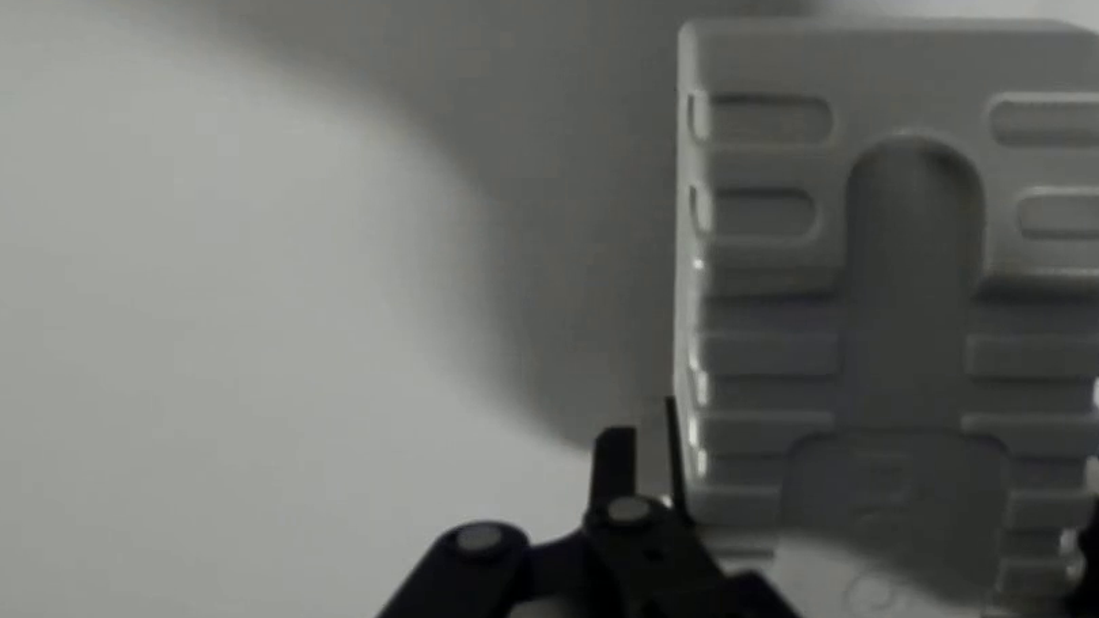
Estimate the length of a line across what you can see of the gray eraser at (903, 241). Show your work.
Actual size ≈ 7.4 cm
Edge pixels: (899, 573), (907, 25)
Apparent size = √((907 - 899)² + (573 - 25)²) = 548 px
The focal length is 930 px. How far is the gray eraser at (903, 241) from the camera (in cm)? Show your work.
Depth = focal length · actual size / apparent size = 930 · 7.4 / 548 = 12.6 cm
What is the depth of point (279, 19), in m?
0.213
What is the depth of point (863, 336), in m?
0.123
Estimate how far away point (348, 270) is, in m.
0.238
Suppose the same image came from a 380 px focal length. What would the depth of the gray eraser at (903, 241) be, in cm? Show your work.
Depth = focal length · actual size / apparent size = 380 · 7.4 / 548 = 5.1 cm
